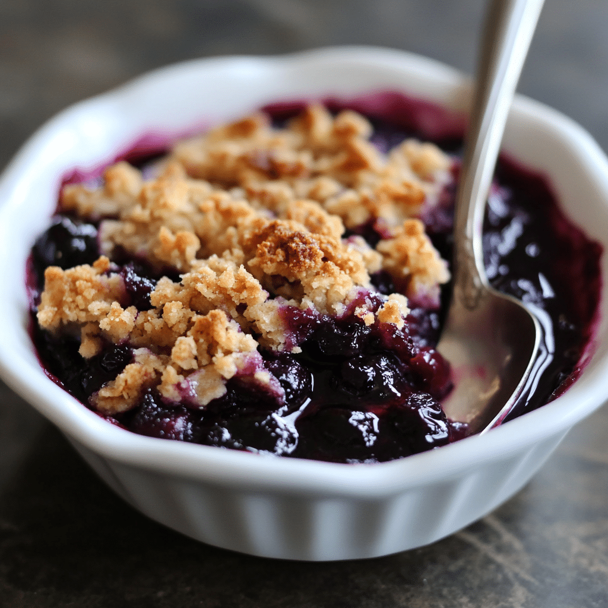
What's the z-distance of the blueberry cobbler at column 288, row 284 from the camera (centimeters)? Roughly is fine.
19 cm
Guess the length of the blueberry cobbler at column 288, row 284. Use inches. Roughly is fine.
4 in
